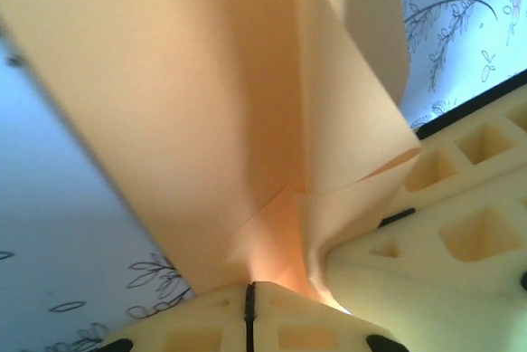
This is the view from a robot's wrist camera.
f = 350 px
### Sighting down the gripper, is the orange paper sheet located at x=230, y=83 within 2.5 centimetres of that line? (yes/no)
No

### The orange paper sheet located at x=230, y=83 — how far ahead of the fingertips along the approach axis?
0.006 metres

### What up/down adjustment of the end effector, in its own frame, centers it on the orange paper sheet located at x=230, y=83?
Up by 0.055 metres

